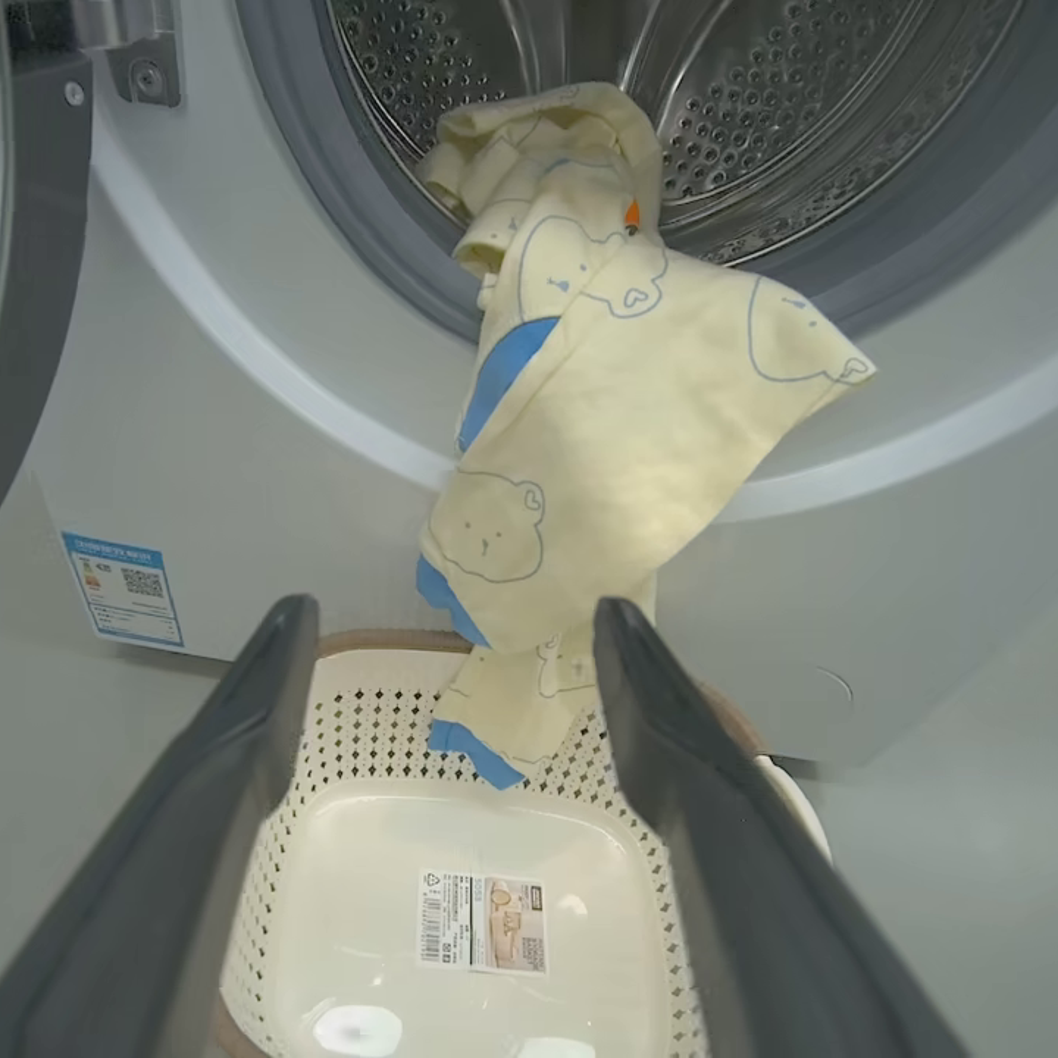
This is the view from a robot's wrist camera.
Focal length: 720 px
Based on the photo, the length of the barcode sticker at (484, 908) is estimated at 80 mm.
The camera is separated from the barcode sticker at (484, 908) by 448 mm.
